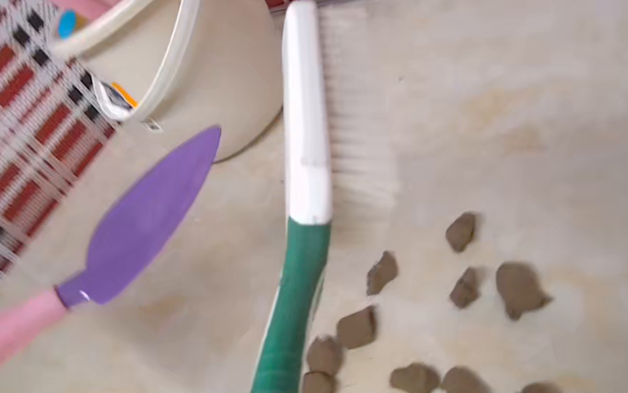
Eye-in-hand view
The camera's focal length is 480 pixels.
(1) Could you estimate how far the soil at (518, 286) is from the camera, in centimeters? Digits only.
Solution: 28.9
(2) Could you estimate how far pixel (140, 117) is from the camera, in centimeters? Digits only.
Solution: 44.4
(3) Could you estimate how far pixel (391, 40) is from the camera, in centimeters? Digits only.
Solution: 52.6
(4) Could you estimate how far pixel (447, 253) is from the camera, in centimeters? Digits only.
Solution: 33.2
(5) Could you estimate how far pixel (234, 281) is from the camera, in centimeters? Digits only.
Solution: 40.8
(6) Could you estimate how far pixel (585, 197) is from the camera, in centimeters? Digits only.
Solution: 31.6
